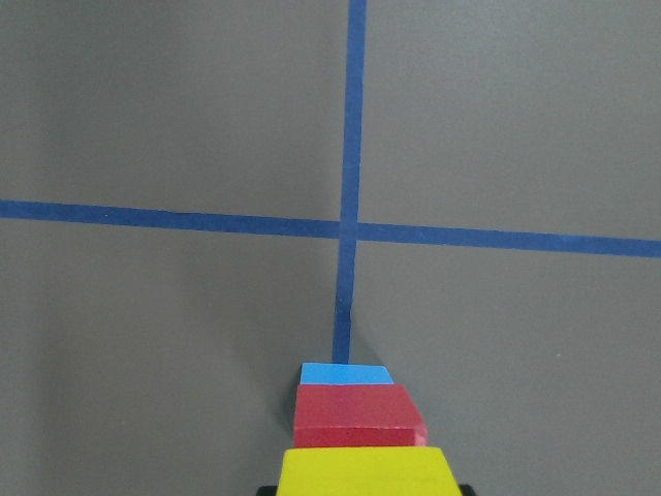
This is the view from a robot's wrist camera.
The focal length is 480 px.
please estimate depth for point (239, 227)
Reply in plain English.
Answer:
Looking through the camera, point (239, 227) is about 275 mm away.
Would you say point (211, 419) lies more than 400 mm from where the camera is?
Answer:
no
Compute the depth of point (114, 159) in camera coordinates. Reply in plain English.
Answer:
Along the camera's viewing axis, point (114, 159) is 272 mm out.
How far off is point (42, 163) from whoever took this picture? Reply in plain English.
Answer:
The range from the camera to point (42, 163) is 271 mm.
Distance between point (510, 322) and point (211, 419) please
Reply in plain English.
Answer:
The 3D distance between point (510, 322) and point (211, 419) comes to 183 mm.
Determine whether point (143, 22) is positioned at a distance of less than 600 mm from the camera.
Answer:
yes
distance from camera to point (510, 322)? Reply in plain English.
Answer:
Point (510, 322) appears at a camera distance of 280 mm.
